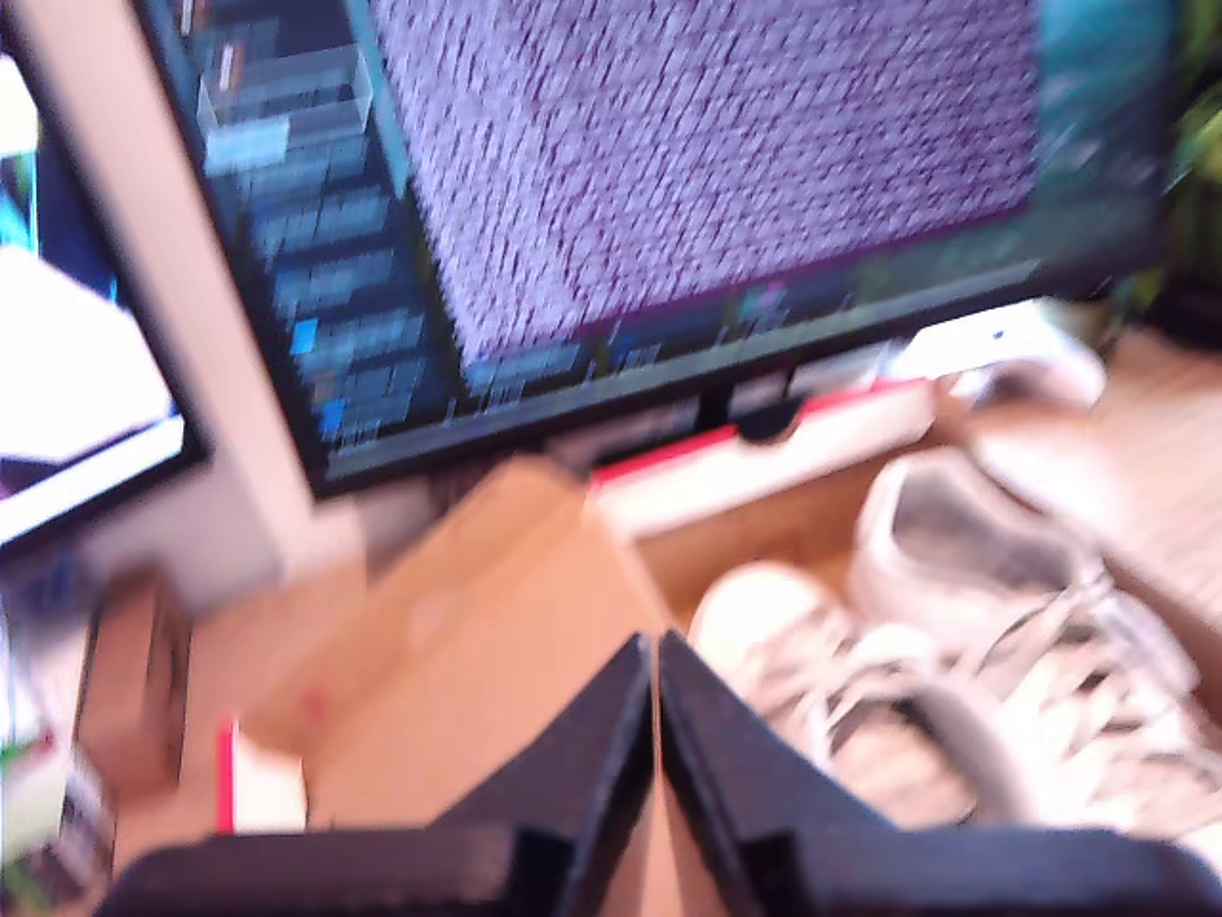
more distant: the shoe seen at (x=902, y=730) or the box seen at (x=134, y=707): the box
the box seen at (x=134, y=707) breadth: 6 centimeters
